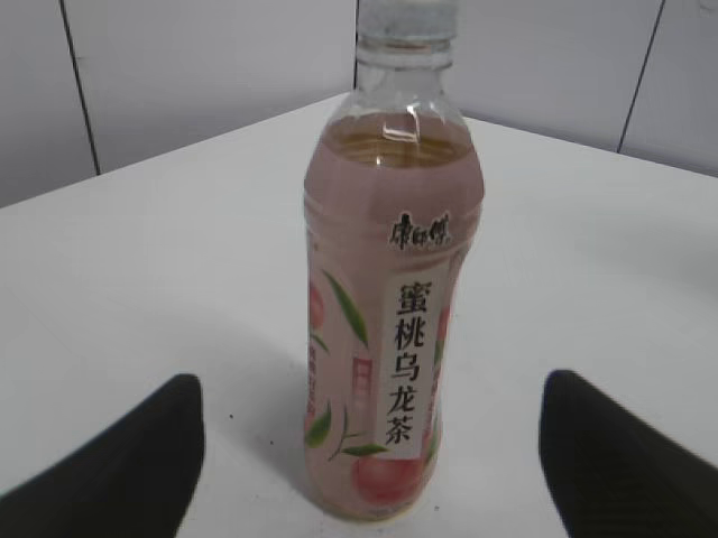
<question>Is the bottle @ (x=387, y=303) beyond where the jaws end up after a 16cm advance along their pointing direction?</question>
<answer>No</answer>
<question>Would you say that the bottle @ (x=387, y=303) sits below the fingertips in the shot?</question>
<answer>No</answer>
